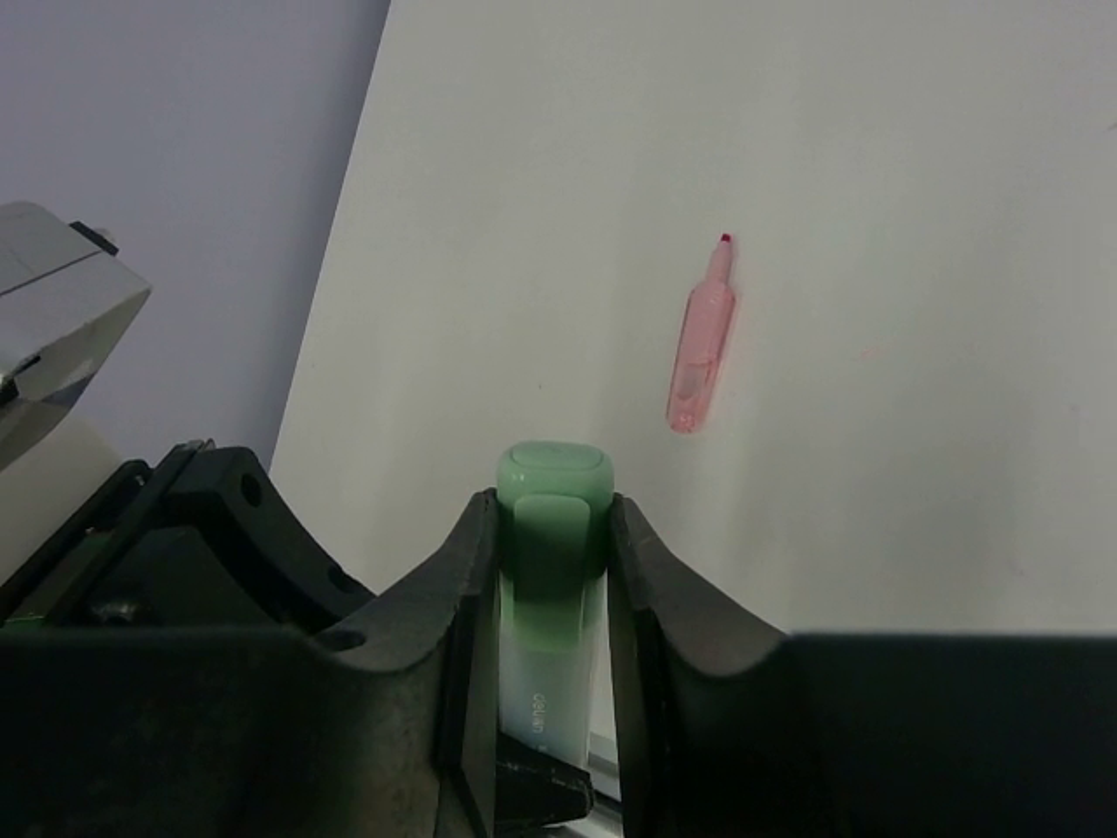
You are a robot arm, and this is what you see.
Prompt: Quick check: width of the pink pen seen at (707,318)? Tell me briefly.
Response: Best guess: 0.025 metres.

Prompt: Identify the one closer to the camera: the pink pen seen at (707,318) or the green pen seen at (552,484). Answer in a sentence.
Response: The green pen is nearer.

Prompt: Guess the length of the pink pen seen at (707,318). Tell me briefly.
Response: Maybe 0.118 metres.

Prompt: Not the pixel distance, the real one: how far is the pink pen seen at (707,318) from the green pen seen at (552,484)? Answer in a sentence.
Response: It comes to 0.281 metres.

